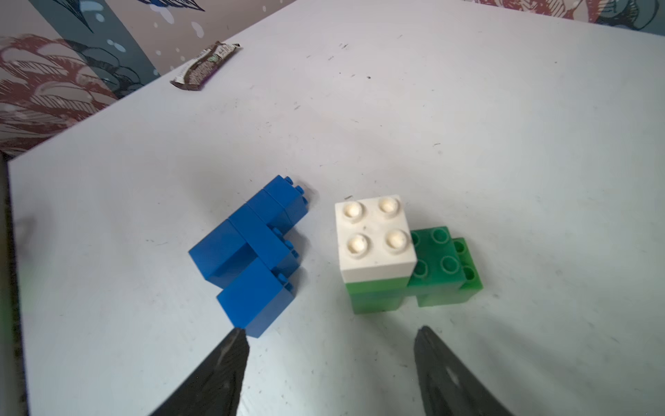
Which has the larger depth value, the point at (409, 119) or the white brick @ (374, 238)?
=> The point at (409, 119)
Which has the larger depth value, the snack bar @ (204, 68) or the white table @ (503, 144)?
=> The snack bar
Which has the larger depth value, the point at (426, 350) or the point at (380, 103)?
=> The point at (380, 103)
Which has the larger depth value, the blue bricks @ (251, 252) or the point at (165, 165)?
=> The point at (165, 165)
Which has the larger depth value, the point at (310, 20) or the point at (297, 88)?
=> The point at (310, 20)
